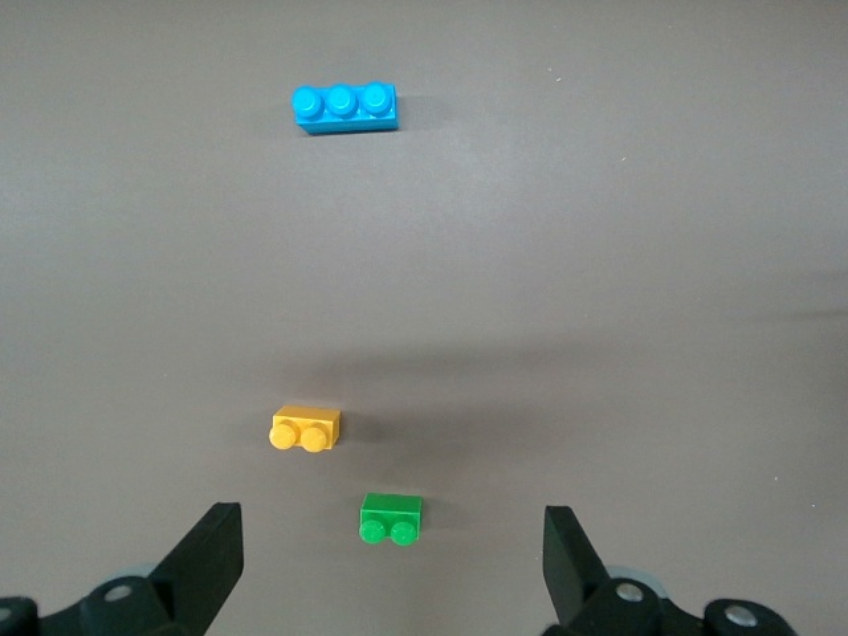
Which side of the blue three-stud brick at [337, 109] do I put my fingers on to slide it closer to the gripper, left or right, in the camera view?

Left

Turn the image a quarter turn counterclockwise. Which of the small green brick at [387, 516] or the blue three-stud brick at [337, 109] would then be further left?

The blue three-stud brick

